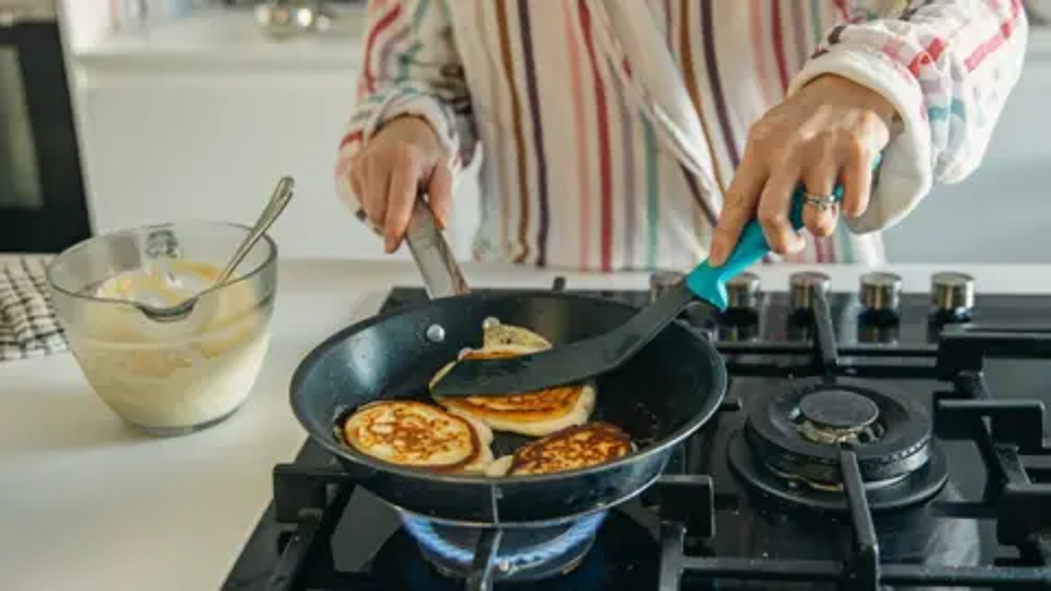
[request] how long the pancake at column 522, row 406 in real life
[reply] About 0.3 feet.
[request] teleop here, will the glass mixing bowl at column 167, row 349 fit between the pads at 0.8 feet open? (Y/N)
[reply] Y.
